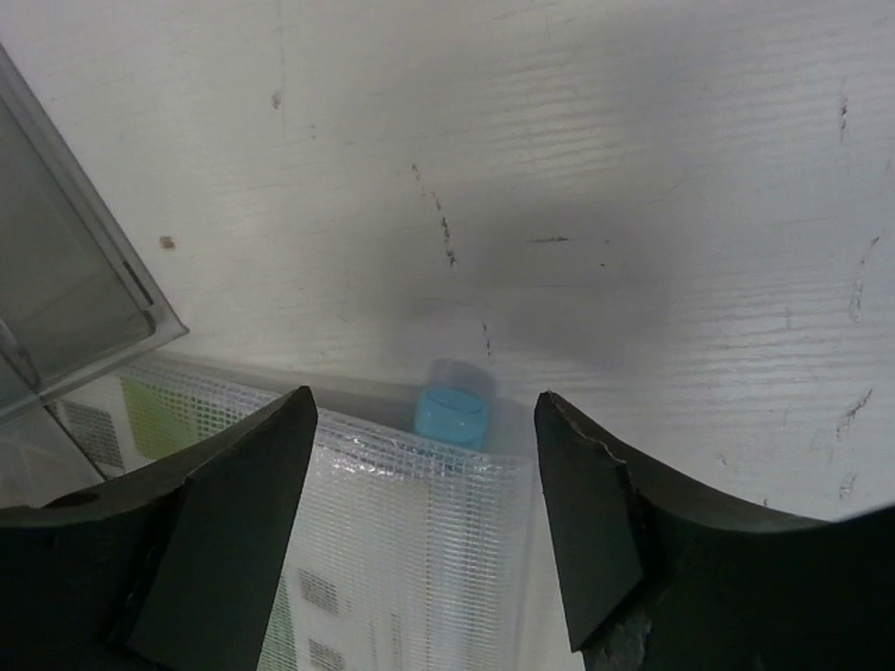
Along the tool axis, the light blue cap sits beyond the tool tip by 0.4 inches.
Measured left/right from the fingertips, the light blue cap sits 0.3 inches right.
